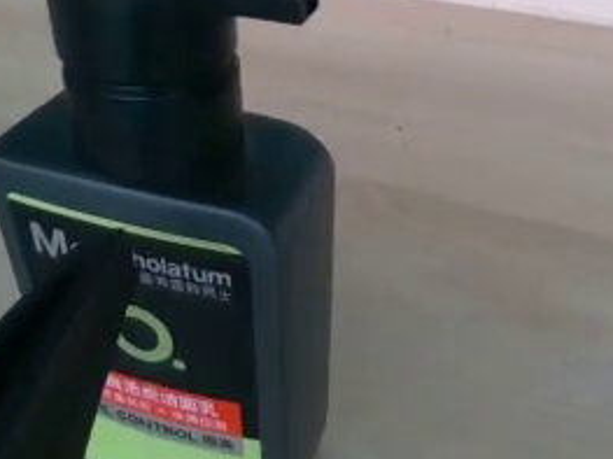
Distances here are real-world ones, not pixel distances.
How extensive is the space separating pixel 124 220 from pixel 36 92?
259 millimetres

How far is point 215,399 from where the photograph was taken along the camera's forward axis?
16.4 centimetres

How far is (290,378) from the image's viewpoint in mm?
161

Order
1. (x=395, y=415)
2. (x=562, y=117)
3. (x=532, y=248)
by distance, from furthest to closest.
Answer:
1. (x=562, y=117)
2. (x=532, y=248)
3. (x=395, y=415)

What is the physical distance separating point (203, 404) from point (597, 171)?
22.9 centimetres

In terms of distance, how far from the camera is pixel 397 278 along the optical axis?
0.272m

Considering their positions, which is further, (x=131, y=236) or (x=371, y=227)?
(x=371, y=227)

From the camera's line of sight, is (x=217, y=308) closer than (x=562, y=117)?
Yes

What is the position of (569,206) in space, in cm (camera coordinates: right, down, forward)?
(10.8, -0.9, 30.6)

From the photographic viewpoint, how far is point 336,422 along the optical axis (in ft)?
0.730

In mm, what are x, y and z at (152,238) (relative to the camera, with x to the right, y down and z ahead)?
(-28, 2, 142)

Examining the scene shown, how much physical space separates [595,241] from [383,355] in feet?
0.343

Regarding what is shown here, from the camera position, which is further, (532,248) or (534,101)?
(534,101)

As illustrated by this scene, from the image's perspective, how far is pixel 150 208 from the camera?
13.8 cm

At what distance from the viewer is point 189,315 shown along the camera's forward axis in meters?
0.151

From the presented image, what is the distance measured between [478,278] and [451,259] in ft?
0.044

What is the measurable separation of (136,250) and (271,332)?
2.9 centimetres

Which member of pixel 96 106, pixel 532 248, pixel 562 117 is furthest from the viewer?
pixel 562 117

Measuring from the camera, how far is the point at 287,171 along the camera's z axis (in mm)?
147

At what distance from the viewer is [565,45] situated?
42.5cm

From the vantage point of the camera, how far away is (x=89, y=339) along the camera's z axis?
0.346 ft

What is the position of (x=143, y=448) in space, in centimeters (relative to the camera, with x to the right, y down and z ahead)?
(-3.9, 5.3, 18.5)

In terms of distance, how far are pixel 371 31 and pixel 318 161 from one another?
0.972 feet
